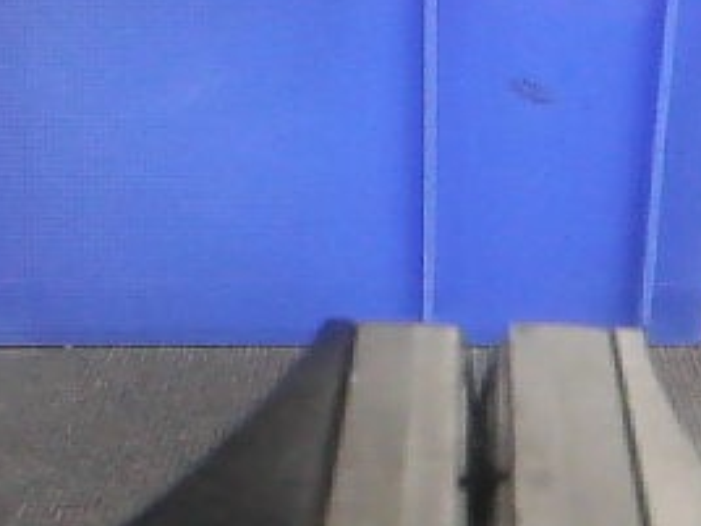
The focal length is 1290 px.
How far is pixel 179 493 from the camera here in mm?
88

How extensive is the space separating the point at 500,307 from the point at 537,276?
0.015 metres

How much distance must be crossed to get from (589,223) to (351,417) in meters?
0.291

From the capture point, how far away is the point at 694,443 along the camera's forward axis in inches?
14.63

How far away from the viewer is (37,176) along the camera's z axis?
1.241ft

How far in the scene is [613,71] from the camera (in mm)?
359

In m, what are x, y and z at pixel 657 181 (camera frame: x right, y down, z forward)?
(0.089, -0.023, 0.371)

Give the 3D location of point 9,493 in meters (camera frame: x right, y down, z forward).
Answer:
(-0.086, 0.058, 0.347)

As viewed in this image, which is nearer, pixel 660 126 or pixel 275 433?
pixel 275 433

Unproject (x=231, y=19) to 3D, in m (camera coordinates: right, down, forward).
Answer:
(-0.032, -0.066, 0.353)

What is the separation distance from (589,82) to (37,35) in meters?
0.153

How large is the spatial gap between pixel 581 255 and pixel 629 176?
29mm

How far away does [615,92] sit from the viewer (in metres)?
0.362

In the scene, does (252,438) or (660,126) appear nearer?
(252,438)

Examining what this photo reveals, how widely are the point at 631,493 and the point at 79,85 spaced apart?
0.974 feet

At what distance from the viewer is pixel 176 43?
1.172 feet

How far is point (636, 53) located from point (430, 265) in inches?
3.43

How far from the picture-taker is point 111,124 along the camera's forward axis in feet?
1.213

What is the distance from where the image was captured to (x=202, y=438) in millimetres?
368

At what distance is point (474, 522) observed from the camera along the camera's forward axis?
91mm

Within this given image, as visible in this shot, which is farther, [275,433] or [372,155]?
[372,155]
